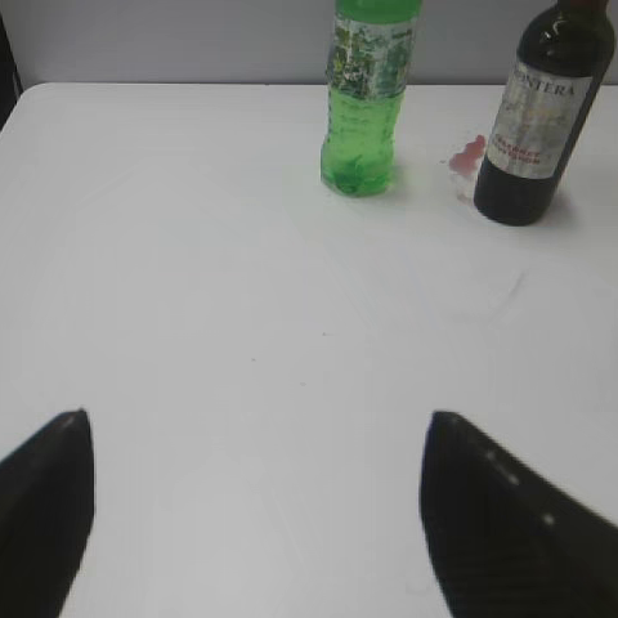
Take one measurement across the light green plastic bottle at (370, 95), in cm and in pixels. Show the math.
True size ~ 5.5 cm
Opposite edges: (327, 90), (401, 100)
Apparent size = sqrt((401 - 327)**2 + (100 - 90)**2) = 75 px
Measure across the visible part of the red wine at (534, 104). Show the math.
True size ~ 5.8 cm
Opposite edges: (503, 91), (584, 125)
Apparent size = sqrt((584 - 503)**2 + (125 - 91)**2) = 88 px
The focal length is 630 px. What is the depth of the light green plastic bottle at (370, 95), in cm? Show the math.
Distance from the camera = focal length * true size / apparent size = 630 * 5.5 / 75 = 46.2 cm
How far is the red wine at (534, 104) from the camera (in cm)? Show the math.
Distance from the camera = focal length * true size / apparent size = 630 * 5.8 / 88 = 41.5 cm
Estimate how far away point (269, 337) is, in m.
0.429
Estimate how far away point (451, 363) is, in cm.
40.9
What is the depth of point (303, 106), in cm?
62.9
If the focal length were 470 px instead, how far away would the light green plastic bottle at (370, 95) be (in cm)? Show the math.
Distance from the camera = focal length * true size / apparent size = 470 * 5.5 / 75 = 34.5 cm
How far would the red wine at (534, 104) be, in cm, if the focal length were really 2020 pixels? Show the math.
Distance from the camera = focal length * true size / apparent size = 2020 * 5.8 / 88 = 133.1 cm
